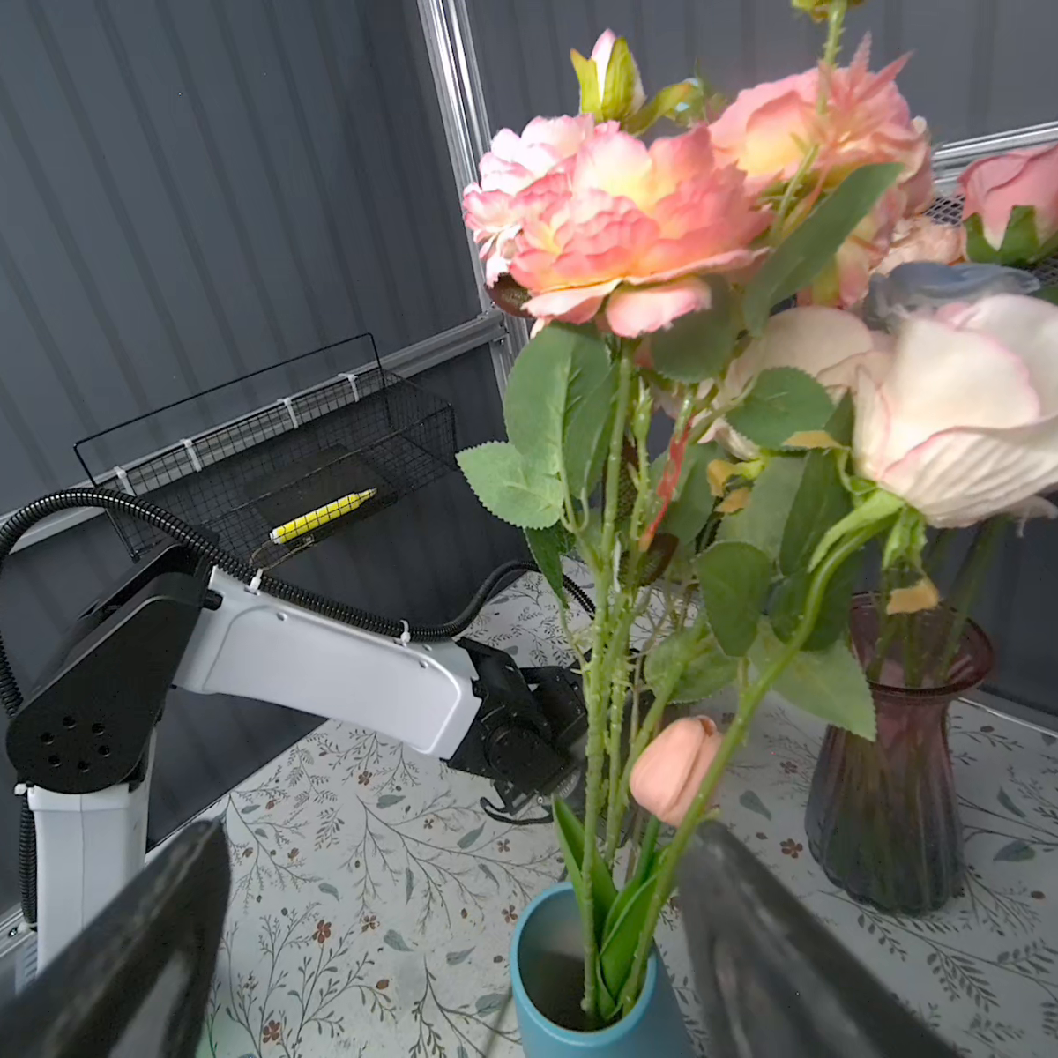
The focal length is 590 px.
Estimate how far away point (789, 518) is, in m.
0.200
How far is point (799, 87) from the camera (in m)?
0.189
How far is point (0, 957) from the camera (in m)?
0.633
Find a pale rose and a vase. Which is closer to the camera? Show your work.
Pale rose: pixel (989, 398), depth ≈ 15.7 cm
Vase: pixel (883, 831), depth ≈ 41.6 cm
Depths: 15.7 < 41.6
Answer: pale rose
